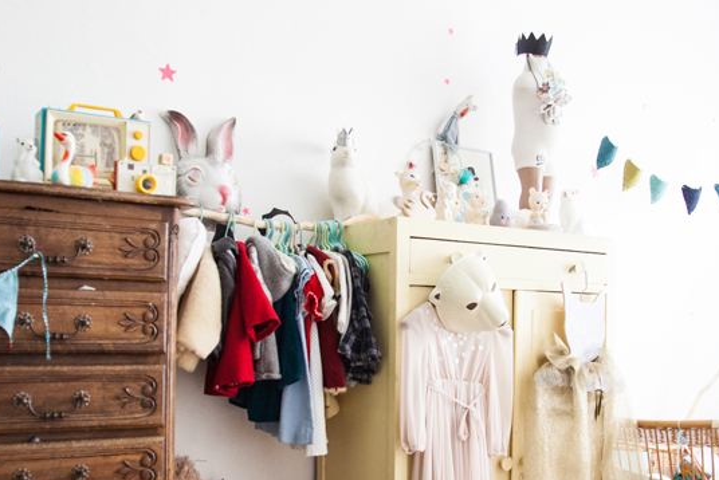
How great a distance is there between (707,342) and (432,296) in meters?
2.19

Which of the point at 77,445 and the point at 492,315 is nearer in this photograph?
the point at 77,445

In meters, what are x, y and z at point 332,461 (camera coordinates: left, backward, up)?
(0.09, -2.52, -0.74)

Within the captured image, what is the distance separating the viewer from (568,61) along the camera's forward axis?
3.42 metres

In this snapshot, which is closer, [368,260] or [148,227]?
[148,227]

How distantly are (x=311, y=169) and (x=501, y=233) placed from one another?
680mm

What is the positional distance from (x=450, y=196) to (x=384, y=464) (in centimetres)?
91

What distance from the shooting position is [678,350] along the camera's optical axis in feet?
12.0

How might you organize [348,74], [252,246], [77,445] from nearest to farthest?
[77,445]
[252,246]
[348,74]

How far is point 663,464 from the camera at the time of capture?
2616 mm

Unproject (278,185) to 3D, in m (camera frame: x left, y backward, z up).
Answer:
(0.27, -2.61, 0.18)

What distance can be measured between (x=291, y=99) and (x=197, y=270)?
830mm

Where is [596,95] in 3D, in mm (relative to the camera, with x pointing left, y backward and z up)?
(-1054, -3500, 636)

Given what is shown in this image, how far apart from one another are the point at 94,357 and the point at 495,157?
1864 mm

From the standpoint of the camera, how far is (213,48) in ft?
8.32

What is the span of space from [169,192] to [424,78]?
1.35 metres

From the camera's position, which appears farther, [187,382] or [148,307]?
[187,382]

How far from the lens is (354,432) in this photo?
7.91ft

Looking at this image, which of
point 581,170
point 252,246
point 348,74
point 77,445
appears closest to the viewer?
point 77,445

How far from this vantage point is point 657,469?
264 cm

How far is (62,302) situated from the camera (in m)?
1.74

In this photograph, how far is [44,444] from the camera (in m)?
1.70

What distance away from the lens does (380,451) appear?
7.47ft
